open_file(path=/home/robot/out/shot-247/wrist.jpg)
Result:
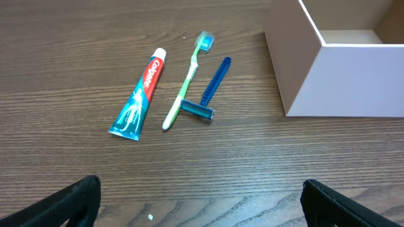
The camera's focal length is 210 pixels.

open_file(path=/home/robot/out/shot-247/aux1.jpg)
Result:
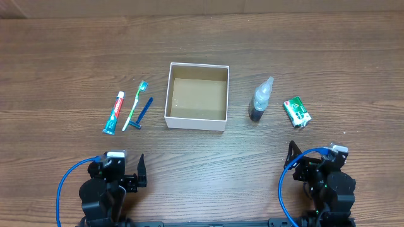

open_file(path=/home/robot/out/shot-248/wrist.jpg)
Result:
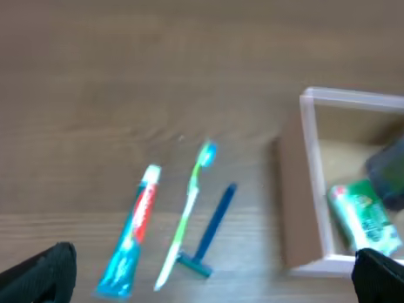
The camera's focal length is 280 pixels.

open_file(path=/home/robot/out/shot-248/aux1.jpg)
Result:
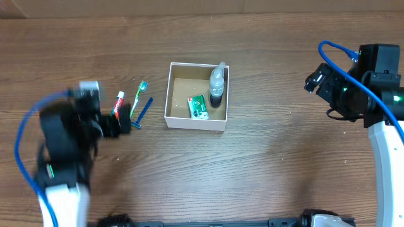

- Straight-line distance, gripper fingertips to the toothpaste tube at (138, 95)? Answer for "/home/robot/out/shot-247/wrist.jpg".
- 18.6 centimeters, roughly.
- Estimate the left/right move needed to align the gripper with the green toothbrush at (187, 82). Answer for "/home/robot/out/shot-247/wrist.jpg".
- Roughly 2.1 centimeters left for the green toothbrush at (187, 82).
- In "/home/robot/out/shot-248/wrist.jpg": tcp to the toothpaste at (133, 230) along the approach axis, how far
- 17.3 centimeters from the fingertips.
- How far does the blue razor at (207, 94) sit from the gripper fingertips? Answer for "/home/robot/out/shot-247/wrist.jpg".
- 18.0 centimeters away.
